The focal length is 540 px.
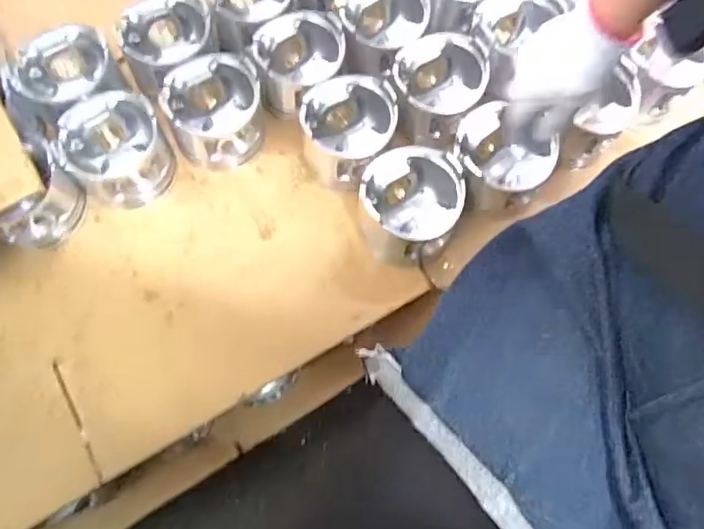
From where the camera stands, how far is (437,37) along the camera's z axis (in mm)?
666

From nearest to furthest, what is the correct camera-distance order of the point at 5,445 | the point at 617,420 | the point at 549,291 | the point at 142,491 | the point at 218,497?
1. the point at 617,420
2. the point at 549,291
3. the point at 5,445
4. the point at 142,491
5. the point at 218,497

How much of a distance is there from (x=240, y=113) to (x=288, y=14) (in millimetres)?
160

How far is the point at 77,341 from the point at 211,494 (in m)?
0.301

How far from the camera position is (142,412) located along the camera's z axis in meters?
0.581

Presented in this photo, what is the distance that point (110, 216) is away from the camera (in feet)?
2.154

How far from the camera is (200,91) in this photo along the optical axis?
65.2 centimetres

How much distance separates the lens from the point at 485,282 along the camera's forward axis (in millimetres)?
387

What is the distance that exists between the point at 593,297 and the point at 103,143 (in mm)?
568

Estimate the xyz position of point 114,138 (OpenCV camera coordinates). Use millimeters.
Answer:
(-283, -150, 645)

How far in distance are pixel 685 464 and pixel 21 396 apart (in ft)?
2.029

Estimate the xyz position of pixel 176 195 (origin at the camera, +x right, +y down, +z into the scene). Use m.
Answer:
(-0.215, -0.085, 0.667)

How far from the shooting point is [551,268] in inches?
13.40

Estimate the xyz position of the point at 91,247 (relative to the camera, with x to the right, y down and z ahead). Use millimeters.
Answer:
(-307, -20, 637)

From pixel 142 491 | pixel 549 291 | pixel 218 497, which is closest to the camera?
pixel 549 291

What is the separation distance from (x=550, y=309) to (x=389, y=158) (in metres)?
0.327

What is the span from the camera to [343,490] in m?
0.775

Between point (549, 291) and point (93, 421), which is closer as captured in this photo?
point (549, 291)

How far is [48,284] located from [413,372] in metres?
0.474

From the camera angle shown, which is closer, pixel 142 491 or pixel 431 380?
pixel 431 380

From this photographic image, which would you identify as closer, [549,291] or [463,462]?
[463,462]

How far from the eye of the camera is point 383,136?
0.619m

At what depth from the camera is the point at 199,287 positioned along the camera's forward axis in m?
0.630
